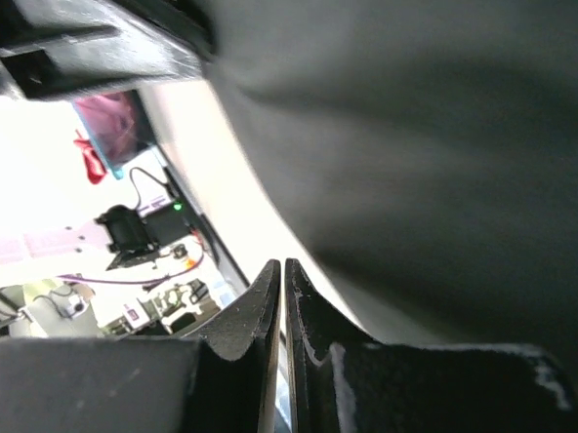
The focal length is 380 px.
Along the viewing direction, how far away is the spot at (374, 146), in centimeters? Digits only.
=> 9.6
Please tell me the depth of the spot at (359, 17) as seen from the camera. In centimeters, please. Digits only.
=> 8.0
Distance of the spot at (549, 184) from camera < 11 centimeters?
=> Yes
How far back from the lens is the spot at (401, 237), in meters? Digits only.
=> 0.104
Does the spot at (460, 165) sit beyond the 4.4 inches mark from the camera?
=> No
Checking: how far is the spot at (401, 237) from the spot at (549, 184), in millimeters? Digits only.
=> 46
